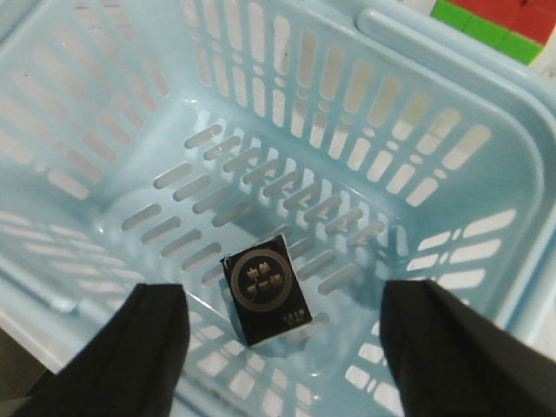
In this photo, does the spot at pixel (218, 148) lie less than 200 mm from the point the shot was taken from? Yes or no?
no

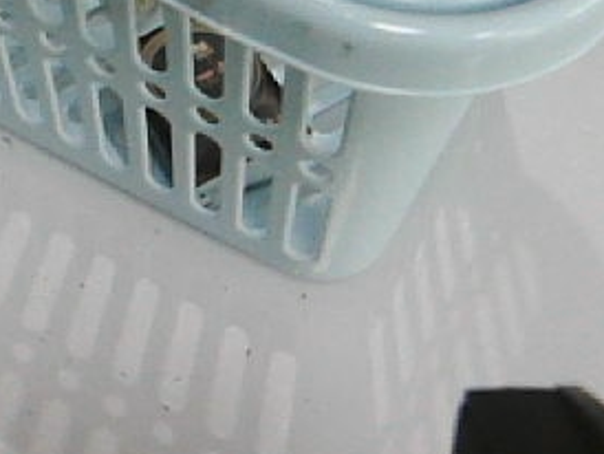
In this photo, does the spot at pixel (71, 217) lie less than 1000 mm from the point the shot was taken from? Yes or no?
yes

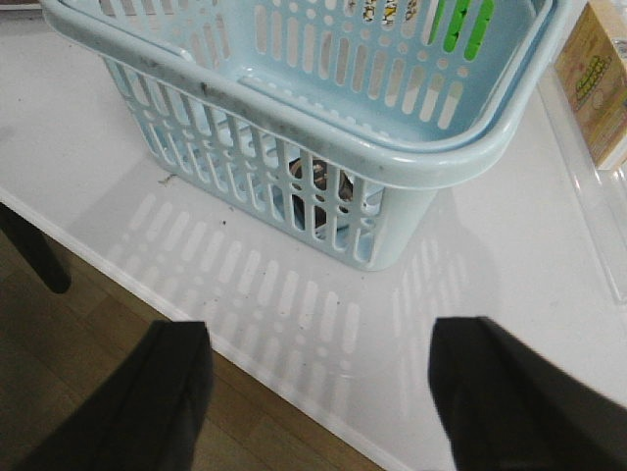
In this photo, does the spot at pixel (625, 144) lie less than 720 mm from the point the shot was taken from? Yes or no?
yes

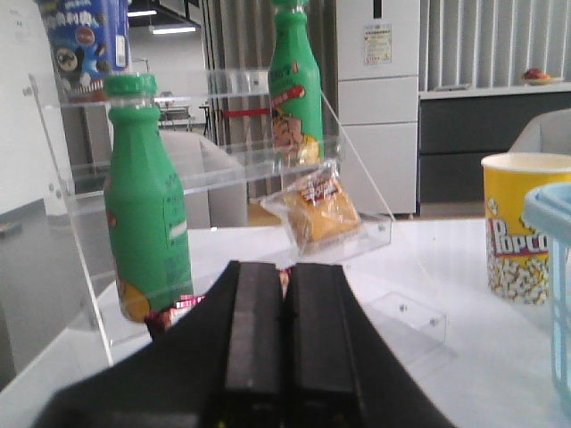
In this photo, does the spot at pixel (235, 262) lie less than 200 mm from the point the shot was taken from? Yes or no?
yes

